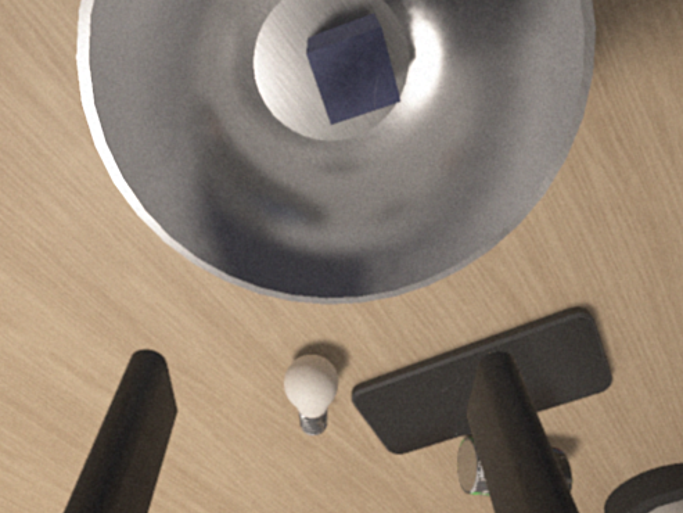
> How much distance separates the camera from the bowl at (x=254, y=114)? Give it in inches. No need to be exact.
Close to 8 inches.
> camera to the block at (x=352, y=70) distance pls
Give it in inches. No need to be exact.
Depth: 7 inches.
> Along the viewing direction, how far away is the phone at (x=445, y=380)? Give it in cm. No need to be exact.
Its depth is about 30 centimetres.
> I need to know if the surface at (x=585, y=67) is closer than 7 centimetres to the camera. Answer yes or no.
no
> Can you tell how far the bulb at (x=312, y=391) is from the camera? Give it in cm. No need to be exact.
That's 27 centimetres.
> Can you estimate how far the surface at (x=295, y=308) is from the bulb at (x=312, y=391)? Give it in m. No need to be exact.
Around 0.04 metres, point to point.
